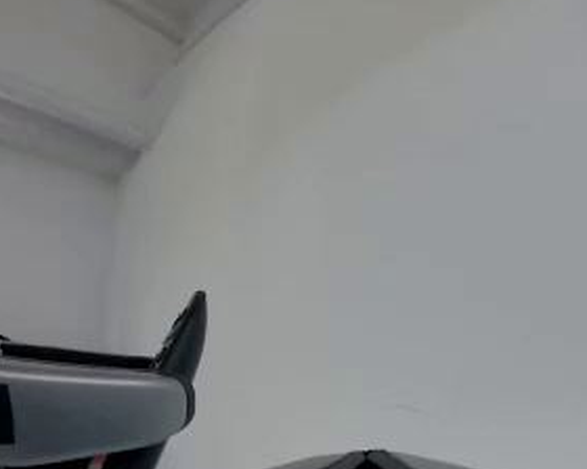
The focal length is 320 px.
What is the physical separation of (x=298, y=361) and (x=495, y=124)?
1.799 ft

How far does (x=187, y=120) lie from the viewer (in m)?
1.26

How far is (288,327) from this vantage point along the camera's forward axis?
61.9cm

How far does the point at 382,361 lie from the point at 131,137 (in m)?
1.53

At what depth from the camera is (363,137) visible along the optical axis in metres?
0.62

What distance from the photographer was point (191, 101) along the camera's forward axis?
129.6 cm

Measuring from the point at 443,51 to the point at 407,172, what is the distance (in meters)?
0.27

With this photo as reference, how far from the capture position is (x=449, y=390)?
0.38 meters

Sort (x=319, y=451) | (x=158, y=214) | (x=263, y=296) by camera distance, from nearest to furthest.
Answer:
(x=319, y=451) → (x=263, y=296) → (x=158, y=214)

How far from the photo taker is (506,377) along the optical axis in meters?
0.33

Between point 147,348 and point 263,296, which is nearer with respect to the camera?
point 263,296

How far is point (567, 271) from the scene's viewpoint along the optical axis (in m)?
0.32

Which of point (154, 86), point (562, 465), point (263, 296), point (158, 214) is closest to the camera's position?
point (562, 465)

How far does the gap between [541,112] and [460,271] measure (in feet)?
0.94

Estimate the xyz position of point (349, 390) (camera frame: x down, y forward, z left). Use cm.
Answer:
(26.4, 48.8, -8.7)

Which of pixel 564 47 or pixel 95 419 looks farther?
pixel 564 47

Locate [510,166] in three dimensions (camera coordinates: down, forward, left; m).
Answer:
(-0.116, 0.408, -0.316)

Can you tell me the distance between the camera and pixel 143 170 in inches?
58.14

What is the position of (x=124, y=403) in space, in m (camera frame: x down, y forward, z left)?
(0.055, 0.097, 0.061)

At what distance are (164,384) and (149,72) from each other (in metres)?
2.29

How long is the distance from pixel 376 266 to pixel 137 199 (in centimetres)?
125.8

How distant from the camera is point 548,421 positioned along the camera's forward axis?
0.892ft

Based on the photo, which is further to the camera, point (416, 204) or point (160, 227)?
point (160, 227)
